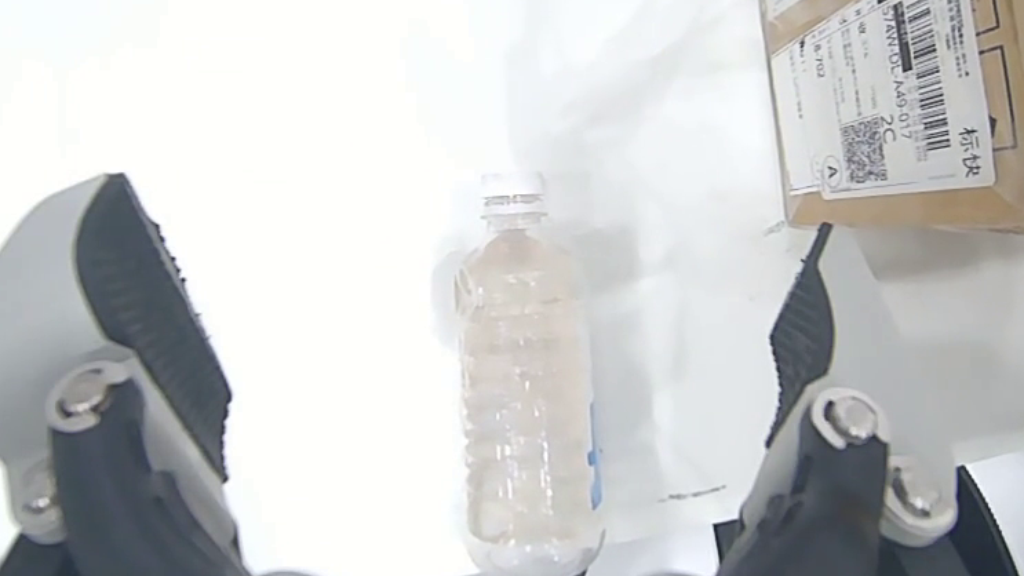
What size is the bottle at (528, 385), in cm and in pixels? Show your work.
Actual size ≈ 17.1 cm
Edge pixels: (519, 173), (537, 575)
Apparent size = √((537 − 519)² + (575 − 173)²) = 402 px
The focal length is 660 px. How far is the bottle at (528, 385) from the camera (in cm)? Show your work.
Depth = focal length × actual size ÷ apparent size = 660 × 17.1 ÷ 402 = 28.1 cm
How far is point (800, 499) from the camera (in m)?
0.078
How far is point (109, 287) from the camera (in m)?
0.094
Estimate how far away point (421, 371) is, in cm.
34.3
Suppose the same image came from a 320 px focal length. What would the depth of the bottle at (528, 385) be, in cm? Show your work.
Depth = focal length × actual size ÷ apparent size = 320 × 17.1 ÷ 402 = 13.6 cm
